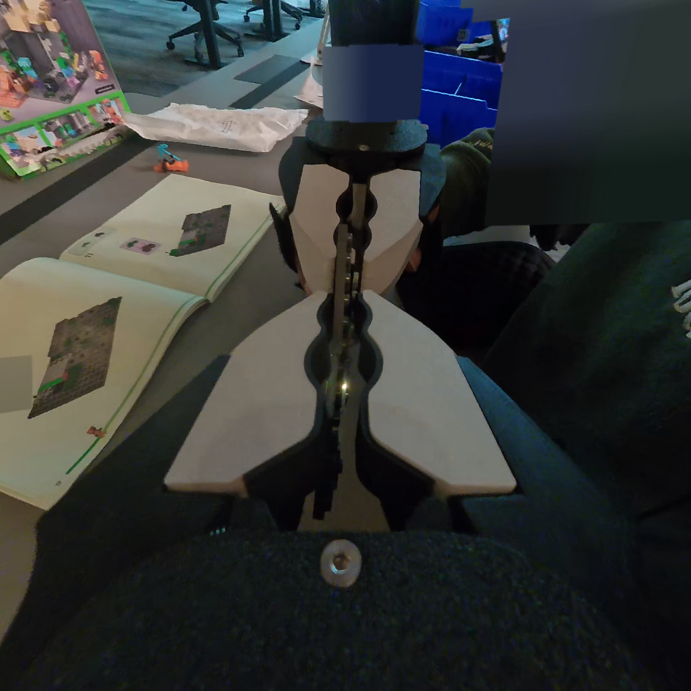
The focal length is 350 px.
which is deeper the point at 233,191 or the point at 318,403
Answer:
the point at 233,191
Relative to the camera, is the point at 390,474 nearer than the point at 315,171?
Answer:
yes
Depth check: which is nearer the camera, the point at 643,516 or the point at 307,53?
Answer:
the point at 643,516
